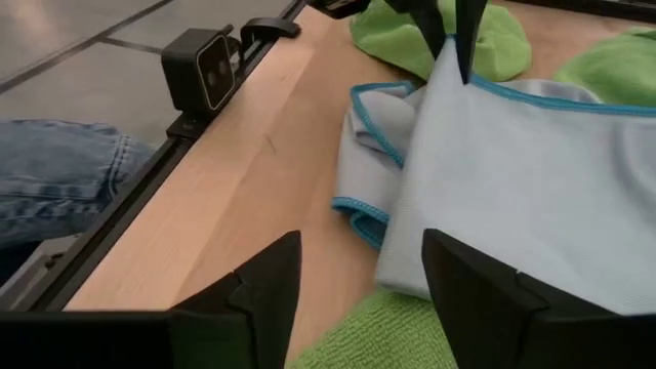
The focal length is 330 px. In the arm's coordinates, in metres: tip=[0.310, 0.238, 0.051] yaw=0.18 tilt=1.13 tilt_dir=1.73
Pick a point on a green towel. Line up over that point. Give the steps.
Green towel: at (395, 333)
Going straight down, the gripper lands at: (346, 311)
Gap right in the picture ≈ 0.018 m
Gap up in the picture ≈ -0.012 m
Picture right, in the arm's axes = (cos(yaw), sin(yaw)) = (cos(0.18), sin(0.18)) = (0.984, 0.179)
Picture up, in the arm's axes = (-sin(yaw), cos(yaw)) = (-0.179, 0.984)
Move = gap right · picture right + gap up · picture up = 0.018 · (0.984, 0.179) + (-0.012) · (-0.179, 0.984) = (0.020, -0.009) m
Target = tip + move = (0.310, 0.238) + (0.020, -0.009) = (0.330, 0.229) m
Distance to move = √(0.020² + (-0.009)²) = 0.022 m
Lined up before the move (within 0.02 m)? 0.022 ≥ 0.02, so no
